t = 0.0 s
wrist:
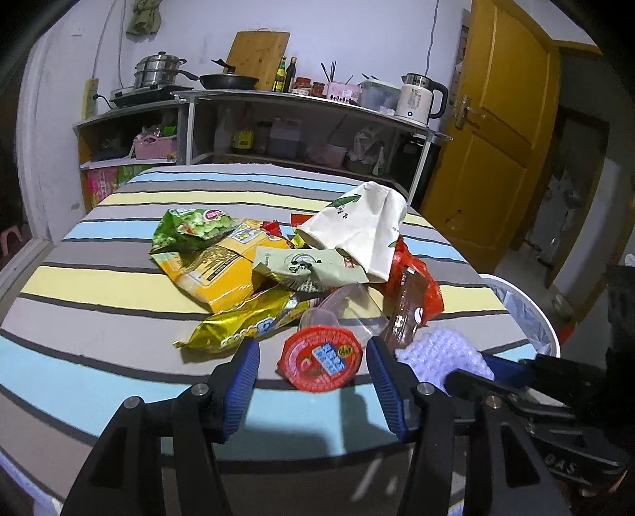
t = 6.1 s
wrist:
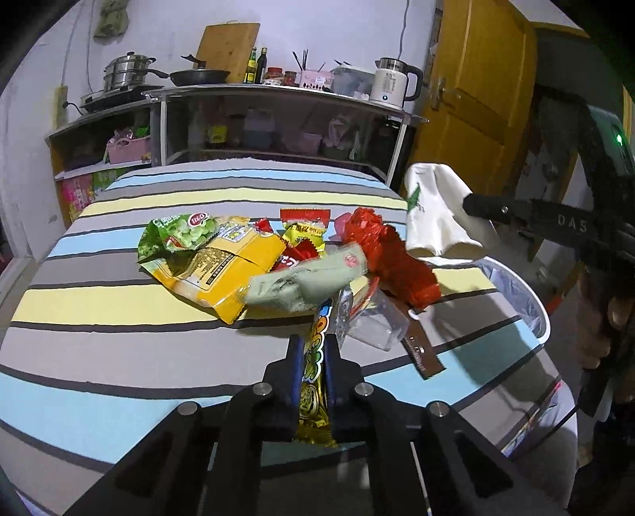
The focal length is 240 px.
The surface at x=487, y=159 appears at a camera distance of 105.1 centimeters.
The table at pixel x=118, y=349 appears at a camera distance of 12.4 centimeters.
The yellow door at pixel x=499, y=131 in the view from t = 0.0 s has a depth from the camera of 82.1 centimeters.
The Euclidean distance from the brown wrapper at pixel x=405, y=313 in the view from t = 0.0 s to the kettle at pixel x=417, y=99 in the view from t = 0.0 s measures 98.8 centimeters.
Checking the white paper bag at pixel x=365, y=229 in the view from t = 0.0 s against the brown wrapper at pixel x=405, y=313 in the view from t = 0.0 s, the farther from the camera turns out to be the white paper bag.
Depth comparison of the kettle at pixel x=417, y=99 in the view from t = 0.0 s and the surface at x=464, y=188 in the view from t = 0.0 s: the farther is the surface at x=464, y=188 in the view from t = 0.0 s.
